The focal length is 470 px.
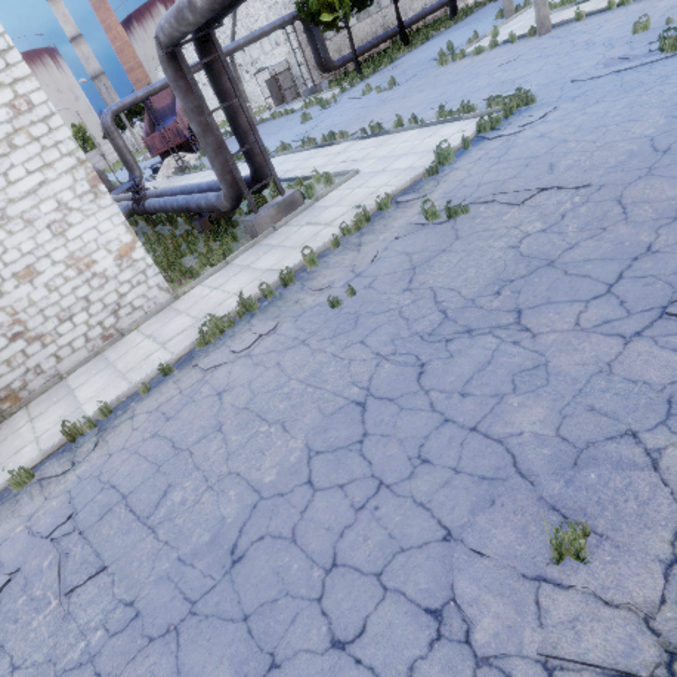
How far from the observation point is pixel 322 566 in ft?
14.0

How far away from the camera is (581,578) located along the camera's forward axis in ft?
11.6

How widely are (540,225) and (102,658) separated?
820 cm

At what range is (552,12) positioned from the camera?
2293 centimetres

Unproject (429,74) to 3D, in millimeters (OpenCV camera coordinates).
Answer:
(4070, -12226, 23444)

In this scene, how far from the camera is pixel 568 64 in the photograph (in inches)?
593

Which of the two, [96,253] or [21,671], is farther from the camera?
[96,253]

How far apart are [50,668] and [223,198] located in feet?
38.1

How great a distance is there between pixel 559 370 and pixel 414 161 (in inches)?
374

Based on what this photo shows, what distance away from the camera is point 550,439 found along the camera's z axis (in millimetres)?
4605

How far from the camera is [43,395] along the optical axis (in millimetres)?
10099

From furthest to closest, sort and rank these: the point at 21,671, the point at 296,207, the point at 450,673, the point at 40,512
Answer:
the point at 296,207 > the point at 40,512 > the point at 21,671 > the point at 450,673

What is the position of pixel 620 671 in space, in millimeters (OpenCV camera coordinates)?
(1698, 2042, 2974)

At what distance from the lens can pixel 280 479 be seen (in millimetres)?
5368

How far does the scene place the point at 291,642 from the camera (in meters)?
3.79

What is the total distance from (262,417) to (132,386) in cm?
345

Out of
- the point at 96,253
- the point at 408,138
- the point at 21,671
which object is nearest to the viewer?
the point at 21,671

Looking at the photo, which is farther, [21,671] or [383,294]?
[383,294]

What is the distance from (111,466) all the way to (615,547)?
20.9ft

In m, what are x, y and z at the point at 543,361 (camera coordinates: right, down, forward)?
(2.21, 0.27, 5.48)

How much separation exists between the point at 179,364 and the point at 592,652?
295 inches

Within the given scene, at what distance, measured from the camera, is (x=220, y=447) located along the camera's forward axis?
625 cm

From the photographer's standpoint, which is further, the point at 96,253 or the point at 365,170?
the point at 365,170
